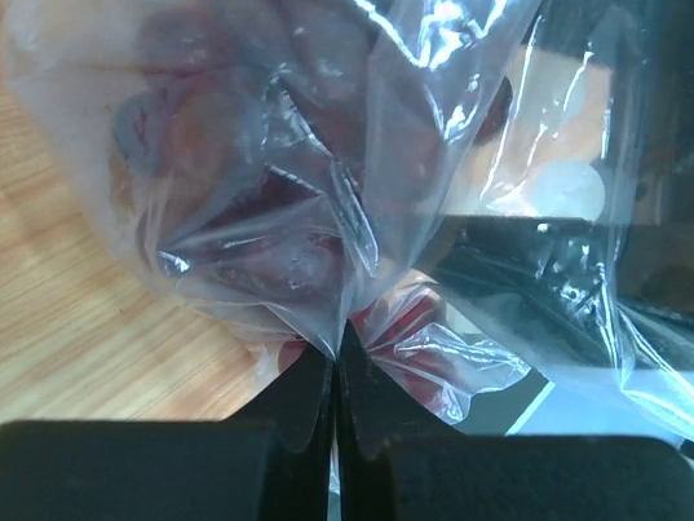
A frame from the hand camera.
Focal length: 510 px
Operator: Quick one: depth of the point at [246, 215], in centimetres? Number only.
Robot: 12.9
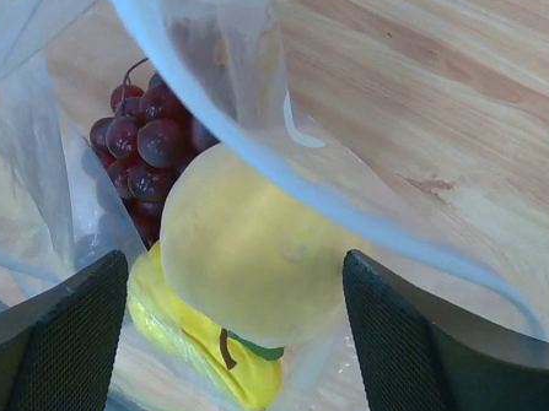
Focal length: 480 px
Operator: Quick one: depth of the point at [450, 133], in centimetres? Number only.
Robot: 26.4
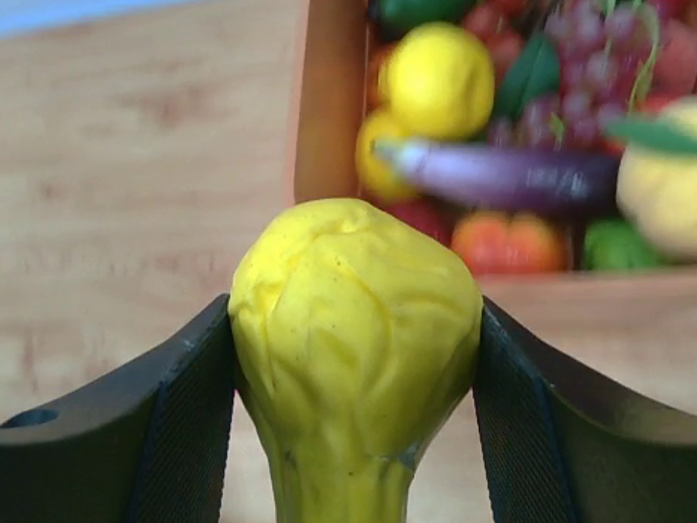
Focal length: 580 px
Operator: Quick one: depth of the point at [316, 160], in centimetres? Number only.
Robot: 36.4
